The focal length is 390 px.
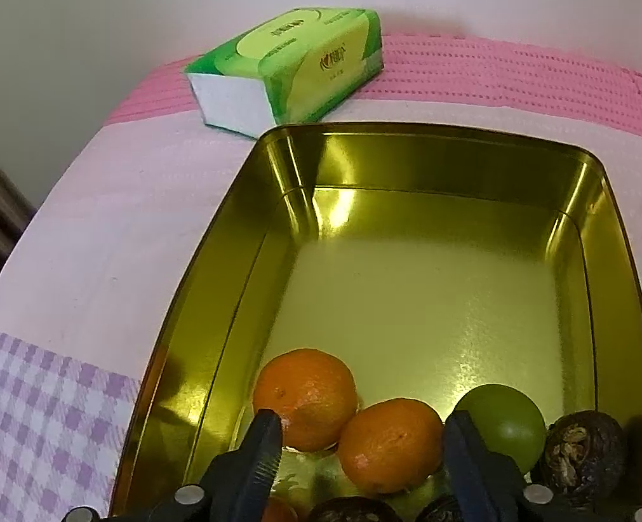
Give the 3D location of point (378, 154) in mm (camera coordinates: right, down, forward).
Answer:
(29, -57, 201)

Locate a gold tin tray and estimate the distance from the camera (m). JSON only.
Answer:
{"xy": [613, 243], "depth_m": 0.133}

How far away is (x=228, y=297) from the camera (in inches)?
7.13

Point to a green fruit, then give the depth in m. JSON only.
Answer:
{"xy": [511, 424], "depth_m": 0.107}

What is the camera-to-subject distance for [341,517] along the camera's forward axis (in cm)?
11.1

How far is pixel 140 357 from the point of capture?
0.620 feet

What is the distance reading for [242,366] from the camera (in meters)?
0.17

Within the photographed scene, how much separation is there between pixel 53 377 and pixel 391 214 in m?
0.23

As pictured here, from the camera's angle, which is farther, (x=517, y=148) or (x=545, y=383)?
(x=517, y=148)

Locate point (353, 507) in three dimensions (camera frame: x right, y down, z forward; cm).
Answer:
(1.0, 8.4, 11.4)

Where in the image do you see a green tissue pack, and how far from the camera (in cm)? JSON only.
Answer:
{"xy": [295, 68], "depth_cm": 24.1}

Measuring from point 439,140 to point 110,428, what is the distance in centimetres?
22.1

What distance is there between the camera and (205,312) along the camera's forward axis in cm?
16.2

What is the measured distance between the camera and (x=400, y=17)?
1.171ft

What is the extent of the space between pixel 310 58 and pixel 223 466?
0.25m

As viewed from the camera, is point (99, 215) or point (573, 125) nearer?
point (573, 125)

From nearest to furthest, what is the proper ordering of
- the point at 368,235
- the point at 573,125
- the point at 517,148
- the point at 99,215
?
the point at 517,148, the point at 368,235, the point at 573,125, the point at 99,215

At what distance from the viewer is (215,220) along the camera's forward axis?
16.6 cm

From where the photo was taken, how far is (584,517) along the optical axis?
5.5cm

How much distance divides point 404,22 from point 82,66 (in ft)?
1.58
